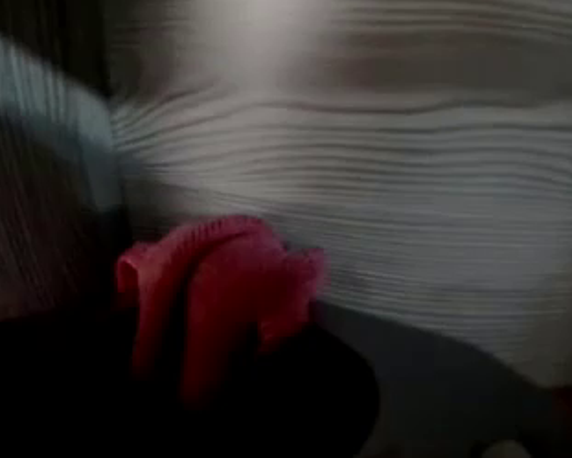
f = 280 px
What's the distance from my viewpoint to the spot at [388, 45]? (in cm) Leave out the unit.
6.8
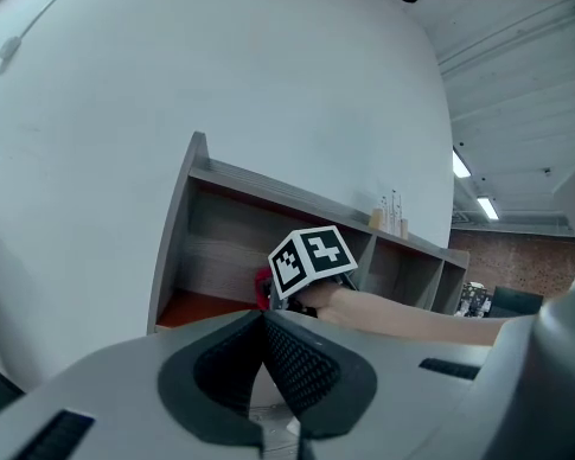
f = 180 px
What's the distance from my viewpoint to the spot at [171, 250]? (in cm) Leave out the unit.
20.5
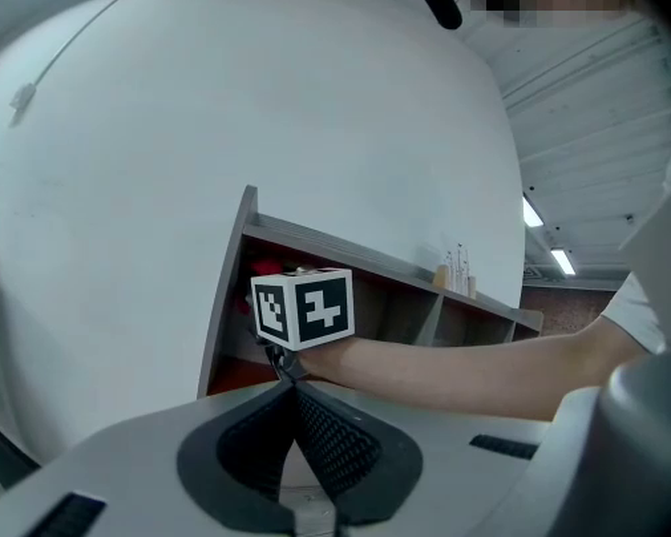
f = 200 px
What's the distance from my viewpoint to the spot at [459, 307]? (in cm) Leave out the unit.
45.3
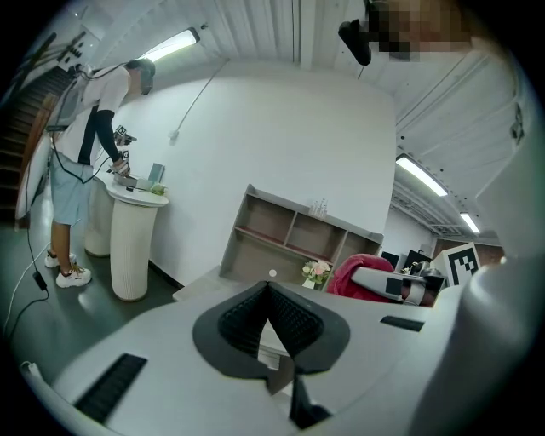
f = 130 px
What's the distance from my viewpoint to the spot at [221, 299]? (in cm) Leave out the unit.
7.2
